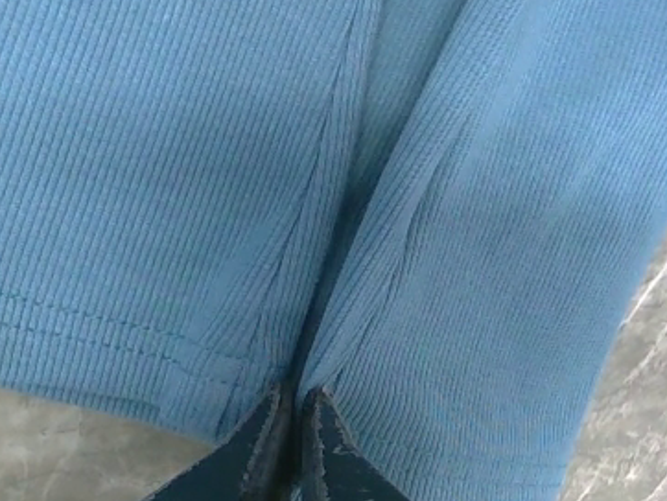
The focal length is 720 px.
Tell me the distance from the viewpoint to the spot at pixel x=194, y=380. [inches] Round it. 6 in, roughly.
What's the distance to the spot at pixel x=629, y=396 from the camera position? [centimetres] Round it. About 21 cm from the camera.
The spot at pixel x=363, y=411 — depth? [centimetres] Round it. Its depth is about 16 cm.
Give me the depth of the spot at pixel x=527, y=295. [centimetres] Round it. 17 cm, roughly.
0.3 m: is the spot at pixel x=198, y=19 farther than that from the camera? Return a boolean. false
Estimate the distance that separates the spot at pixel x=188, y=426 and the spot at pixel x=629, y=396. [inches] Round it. Somewhere around 5 in.
